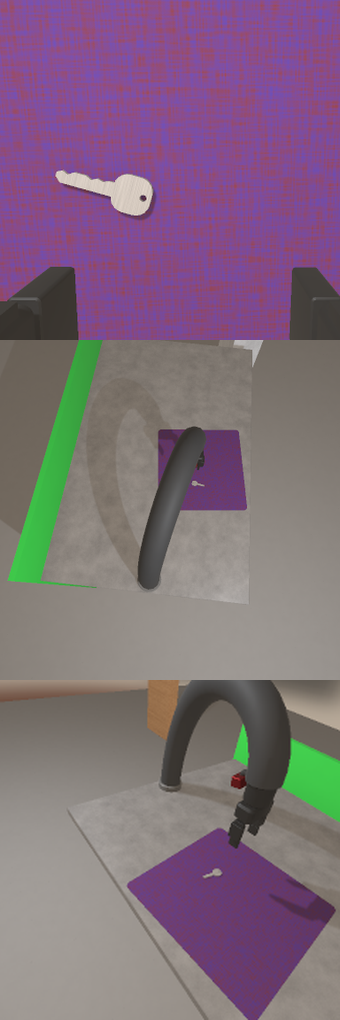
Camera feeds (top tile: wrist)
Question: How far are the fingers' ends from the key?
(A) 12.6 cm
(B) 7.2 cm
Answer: (A)

